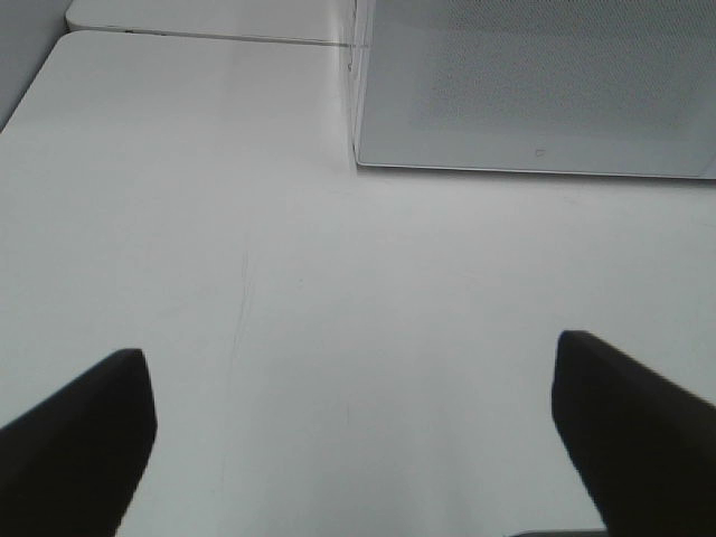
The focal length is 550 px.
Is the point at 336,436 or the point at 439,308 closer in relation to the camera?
the point at 336,436

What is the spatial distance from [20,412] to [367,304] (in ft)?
0.811

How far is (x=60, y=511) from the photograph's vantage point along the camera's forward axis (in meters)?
0.085

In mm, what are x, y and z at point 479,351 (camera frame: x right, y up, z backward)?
(93, -81, -416)

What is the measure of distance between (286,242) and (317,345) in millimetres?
104

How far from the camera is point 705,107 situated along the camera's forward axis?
0.479 meters

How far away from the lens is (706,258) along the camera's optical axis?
489 millimetres

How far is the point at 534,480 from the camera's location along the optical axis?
35.6 centimetres

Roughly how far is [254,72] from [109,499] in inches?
23.48

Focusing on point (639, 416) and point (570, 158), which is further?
point (570, 158)

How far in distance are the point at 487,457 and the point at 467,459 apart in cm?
1.4

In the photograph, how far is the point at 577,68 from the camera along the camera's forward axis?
449mm

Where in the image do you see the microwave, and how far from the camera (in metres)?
(538,91), 0.464 metres

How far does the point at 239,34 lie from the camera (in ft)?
2.271

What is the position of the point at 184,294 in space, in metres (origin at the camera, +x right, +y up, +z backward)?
(-0.134, -0.040, -0.432)

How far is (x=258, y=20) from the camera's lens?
0.717 meters

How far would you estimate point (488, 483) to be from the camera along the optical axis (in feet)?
1.157

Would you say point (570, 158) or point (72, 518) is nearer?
point (72, 518)
